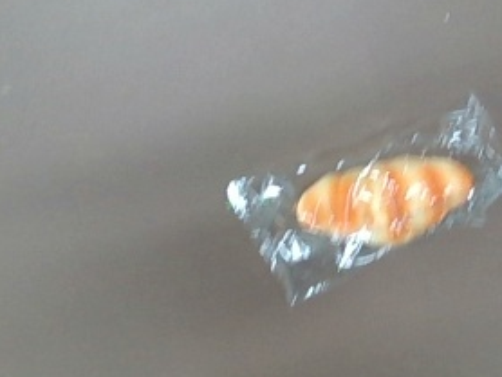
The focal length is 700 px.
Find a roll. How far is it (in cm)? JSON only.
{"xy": [381, 204], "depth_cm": 52.9}
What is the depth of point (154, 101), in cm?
53.1
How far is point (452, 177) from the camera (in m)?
0.53
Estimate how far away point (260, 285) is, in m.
0.56
